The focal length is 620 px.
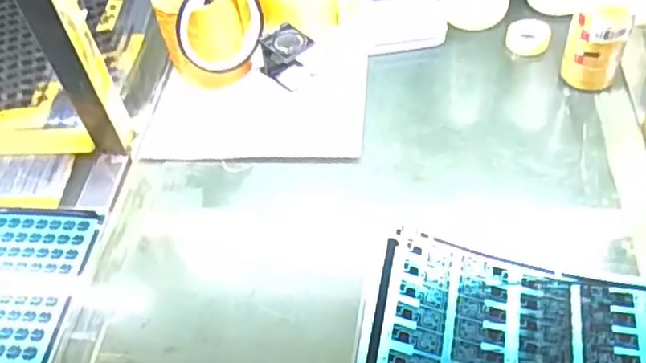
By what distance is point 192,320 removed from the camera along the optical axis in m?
0.477

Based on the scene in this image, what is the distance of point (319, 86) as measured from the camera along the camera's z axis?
64.4cm

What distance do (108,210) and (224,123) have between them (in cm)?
14.2

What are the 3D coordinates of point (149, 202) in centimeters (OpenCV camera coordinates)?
(-15.8, 1.9, 56.5)

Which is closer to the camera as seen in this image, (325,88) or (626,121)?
(626,121)

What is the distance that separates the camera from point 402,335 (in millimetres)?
419

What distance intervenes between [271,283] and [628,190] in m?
0.310

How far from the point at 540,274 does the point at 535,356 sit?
0.213 feet

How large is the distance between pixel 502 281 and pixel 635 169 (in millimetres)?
181

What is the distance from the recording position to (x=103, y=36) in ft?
2.347

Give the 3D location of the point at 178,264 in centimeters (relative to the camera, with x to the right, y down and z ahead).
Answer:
(-12.0, 6.9, 51.5)

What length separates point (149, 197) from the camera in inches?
22.43

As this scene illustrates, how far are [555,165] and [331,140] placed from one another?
0.204 metres

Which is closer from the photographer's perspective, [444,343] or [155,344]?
[444,343]

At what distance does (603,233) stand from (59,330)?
0.439m

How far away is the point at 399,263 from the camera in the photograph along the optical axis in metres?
0.441

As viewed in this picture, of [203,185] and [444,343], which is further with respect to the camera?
[203,185]

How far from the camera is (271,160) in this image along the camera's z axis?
0.589 m

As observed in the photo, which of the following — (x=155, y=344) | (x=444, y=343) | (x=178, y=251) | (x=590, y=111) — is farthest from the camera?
(x=590, y=111)

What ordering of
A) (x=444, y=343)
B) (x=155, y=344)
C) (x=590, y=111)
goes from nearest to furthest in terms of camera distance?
(x=444, y=343)
(x=155, y=344)
(x=590, y=111)

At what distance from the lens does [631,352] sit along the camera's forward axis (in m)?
0.427

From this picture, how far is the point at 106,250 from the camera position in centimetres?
53.4

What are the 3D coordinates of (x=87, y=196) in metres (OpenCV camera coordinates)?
(-0.216, 0.014, 0.569)
